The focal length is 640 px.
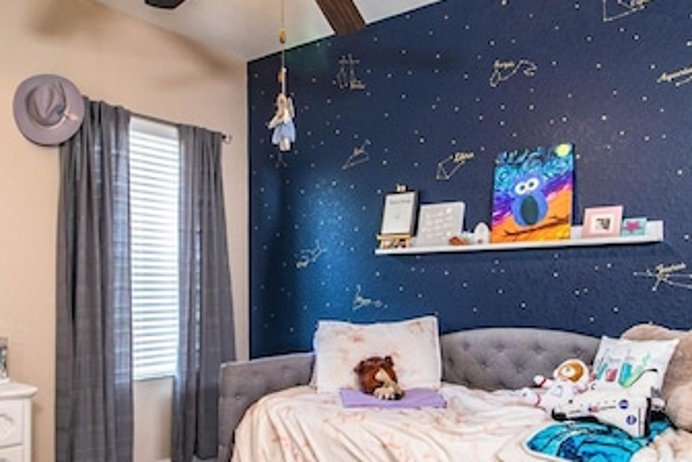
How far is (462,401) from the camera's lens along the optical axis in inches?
110

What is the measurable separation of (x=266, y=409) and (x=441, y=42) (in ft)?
7.19

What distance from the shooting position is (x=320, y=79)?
13.5 ft

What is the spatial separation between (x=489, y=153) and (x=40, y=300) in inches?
95.1

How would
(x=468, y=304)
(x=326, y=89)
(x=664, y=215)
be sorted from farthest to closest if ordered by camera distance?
(x=326, y=89), (x=468, y=304), (x=664, y=215)

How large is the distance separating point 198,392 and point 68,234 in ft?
3.94

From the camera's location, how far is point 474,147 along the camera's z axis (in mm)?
3435

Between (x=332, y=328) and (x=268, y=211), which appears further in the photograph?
(x=268, y=211)

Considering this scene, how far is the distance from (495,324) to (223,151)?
2.10 meters

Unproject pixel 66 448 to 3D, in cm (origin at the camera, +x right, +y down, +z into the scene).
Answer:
(-141, 110, 314)

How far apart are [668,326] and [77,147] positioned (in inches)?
117

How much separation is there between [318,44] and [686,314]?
2653mm

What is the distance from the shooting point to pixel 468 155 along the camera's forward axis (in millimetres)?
3451

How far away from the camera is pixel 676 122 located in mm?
2850

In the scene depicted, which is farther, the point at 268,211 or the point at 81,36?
the point at 268,211

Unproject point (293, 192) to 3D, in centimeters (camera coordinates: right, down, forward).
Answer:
(-34, -24, 418)

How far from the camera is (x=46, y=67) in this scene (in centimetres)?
332

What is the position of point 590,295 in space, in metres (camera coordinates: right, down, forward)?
(1.16, 0.31, 3.00)

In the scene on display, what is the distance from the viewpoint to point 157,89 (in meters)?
3.84

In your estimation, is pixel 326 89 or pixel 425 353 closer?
pixel 425 353

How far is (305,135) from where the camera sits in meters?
4.16

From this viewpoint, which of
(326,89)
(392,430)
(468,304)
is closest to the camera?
(392,430)

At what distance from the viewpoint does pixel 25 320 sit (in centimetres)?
313
